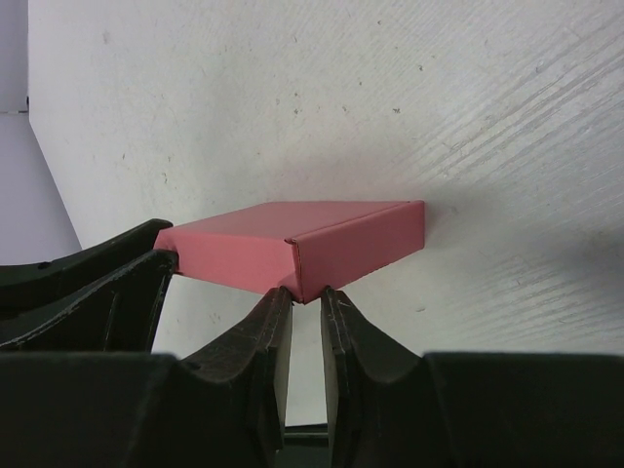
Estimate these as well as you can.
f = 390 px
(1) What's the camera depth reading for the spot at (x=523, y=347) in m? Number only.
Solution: 0.163
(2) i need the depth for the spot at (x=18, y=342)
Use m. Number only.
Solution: 0.180
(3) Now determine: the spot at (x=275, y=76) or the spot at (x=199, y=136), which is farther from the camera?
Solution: spot at (x=199, y=136)
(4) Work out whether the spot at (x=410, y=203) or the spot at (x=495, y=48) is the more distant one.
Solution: spot at (x=410, y=203)
